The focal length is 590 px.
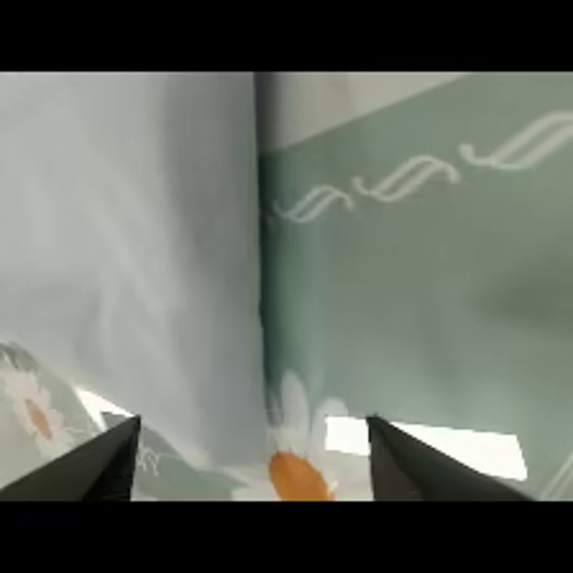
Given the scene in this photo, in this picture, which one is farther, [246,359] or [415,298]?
[246,359]

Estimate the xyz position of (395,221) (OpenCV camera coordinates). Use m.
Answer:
(0.043, -0.028, 0.170)

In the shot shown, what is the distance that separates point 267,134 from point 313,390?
9.8 centimetres

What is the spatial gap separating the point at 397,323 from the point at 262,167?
70 millimetres

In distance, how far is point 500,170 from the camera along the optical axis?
0.468ft

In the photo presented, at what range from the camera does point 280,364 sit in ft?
0.782

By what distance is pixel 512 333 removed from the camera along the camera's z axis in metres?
0.158

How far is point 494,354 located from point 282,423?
11.1 centimetres

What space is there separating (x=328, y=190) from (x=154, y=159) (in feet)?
0.243

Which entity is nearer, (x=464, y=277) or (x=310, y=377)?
(x=464, y=277)

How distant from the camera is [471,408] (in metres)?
0.178

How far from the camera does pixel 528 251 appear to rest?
0.146 m

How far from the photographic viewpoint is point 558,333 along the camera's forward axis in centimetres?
14.8

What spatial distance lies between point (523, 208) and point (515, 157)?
0.013 m

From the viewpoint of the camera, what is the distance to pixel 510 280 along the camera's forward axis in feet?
0.500

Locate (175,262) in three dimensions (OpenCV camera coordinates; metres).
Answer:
(-0.030, -0.023, 0.237)

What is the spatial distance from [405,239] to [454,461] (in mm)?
63

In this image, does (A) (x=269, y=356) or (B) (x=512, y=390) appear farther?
(A) (x=269, y=356)

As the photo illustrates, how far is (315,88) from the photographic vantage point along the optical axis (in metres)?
0.170

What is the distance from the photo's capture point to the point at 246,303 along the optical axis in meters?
0.230

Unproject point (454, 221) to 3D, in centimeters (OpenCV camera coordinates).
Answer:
(5.5, -2.6, 15.7)
